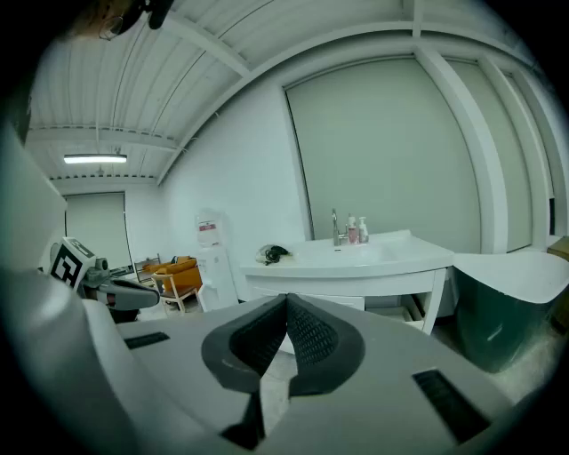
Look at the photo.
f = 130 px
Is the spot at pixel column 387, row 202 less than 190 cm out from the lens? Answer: Yes.
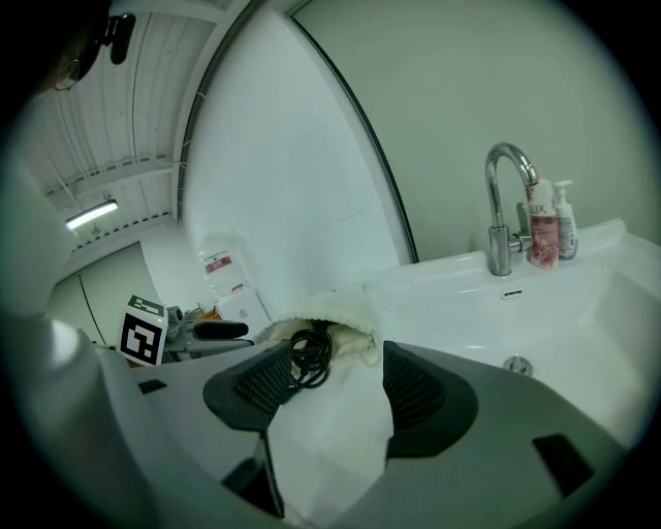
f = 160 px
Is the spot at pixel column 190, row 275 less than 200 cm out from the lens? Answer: No.
